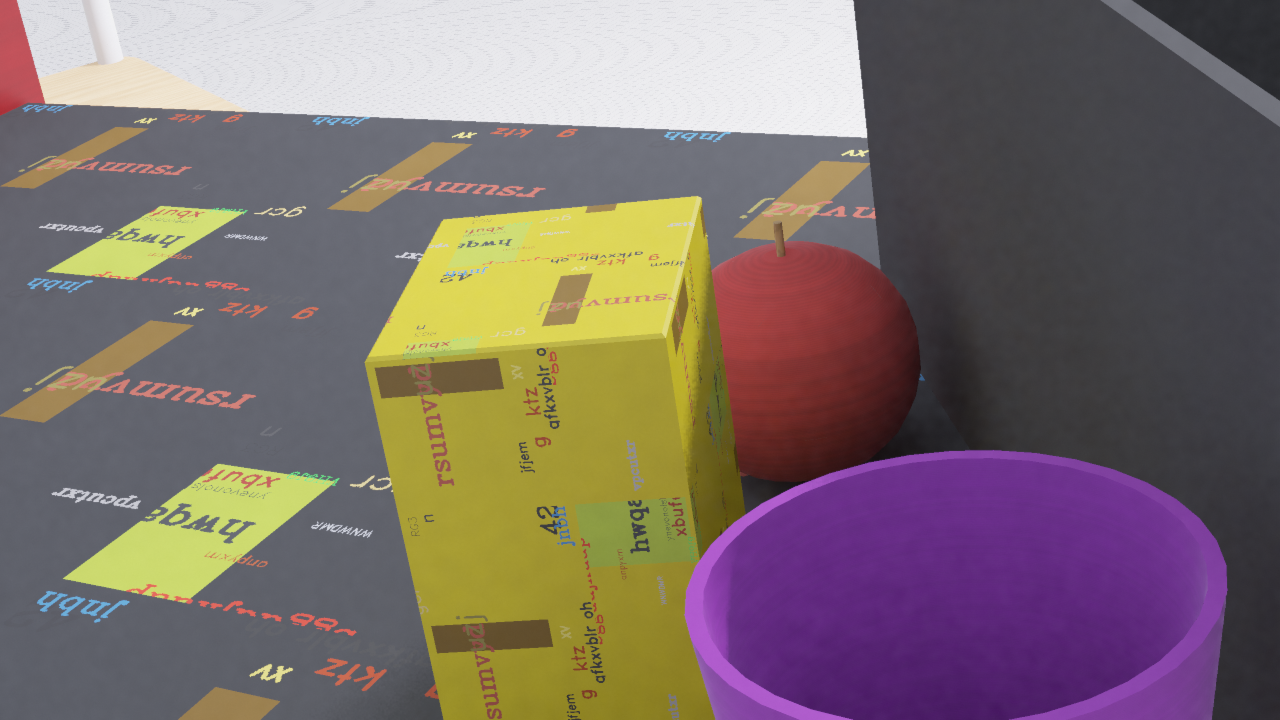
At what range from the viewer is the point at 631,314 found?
422mm

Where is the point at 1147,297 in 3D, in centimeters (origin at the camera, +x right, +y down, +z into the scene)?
(10.3, -1.3, 41.8)

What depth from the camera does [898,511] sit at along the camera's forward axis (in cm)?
38.0

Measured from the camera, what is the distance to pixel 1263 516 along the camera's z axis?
376 mm

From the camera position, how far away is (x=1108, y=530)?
0.365 metres

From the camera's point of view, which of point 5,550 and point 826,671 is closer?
point 826,671

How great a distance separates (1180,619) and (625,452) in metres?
0.123

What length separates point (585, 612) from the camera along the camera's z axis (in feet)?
1.449

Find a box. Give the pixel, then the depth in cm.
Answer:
(560, 457), 42.6 cm

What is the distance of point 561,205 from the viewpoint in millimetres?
842

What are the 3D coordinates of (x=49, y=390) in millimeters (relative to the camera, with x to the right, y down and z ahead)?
(-213, 11, 745)

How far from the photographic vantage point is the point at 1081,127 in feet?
1.443

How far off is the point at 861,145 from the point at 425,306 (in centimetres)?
44.3

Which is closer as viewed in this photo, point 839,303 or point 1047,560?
point 1047,560

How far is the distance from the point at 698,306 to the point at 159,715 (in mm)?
191

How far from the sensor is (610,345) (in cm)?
41.3

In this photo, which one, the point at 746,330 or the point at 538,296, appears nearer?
the point at 538,296

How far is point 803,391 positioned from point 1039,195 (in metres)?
0.107
